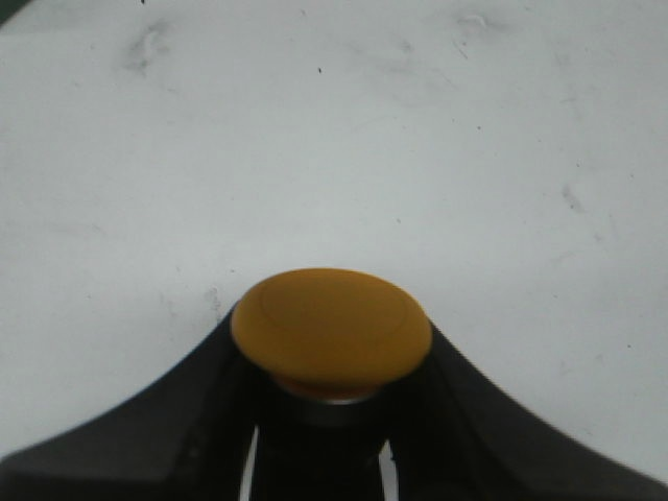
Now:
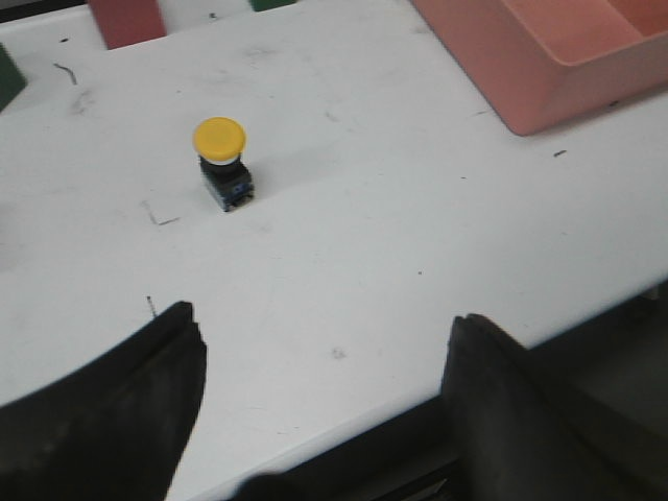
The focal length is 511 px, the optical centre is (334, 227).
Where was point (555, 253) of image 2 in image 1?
out of view
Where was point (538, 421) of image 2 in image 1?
on the gripper
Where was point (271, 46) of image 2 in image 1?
[504, 15]
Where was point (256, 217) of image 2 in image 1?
hidden
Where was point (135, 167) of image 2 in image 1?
[212, 213]
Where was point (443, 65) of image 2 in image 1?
out of view
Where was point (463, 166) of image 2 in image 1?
out of view
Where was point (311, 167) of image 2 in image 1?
[515, 298]
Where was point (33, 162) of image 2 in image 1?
[39, 153]
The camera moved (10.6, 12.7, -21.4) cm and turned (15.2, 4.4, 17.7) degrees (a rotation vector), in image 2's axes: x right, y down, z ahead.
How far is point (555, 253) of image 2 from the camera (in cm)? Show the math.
Same point in image 1: out of view, so can't triangulate
Depth: about 43.3 cm
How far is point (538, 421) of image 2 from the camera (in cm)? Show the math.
Same point in image 1: it moves with the camera, so can't triangulate
Depth: about 8.2 cm
